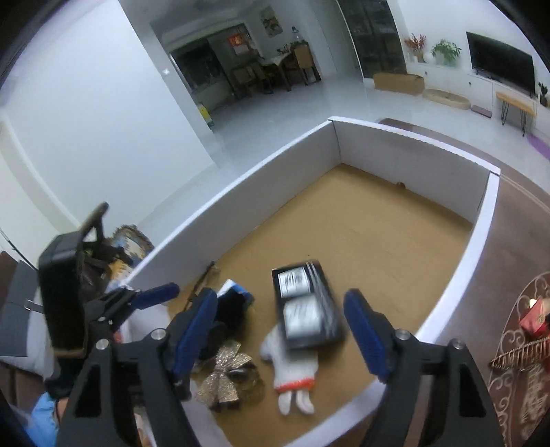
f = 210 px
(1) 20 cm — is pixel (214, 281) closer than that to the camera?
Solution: no
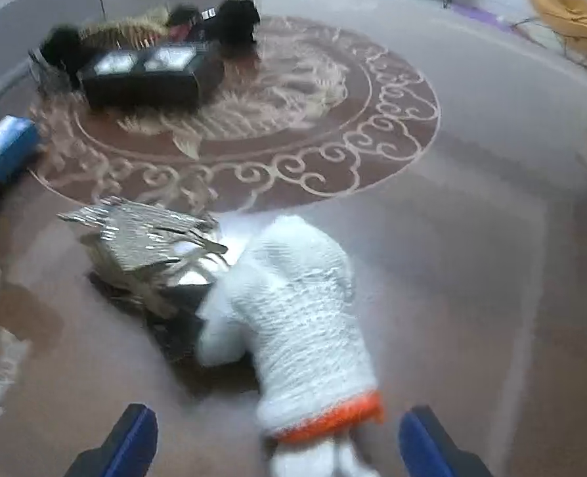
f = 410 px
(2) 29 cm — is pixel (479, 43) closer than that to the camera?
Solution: no
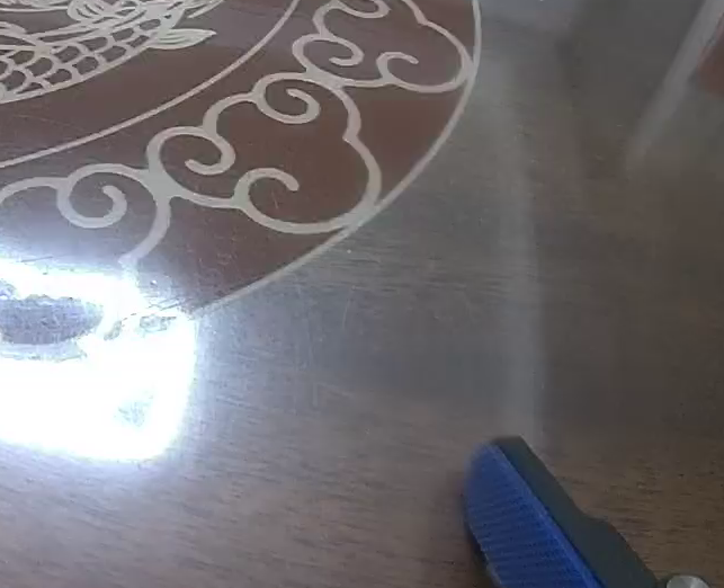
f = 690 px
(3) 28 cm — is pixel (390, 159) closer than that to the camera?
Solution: yes
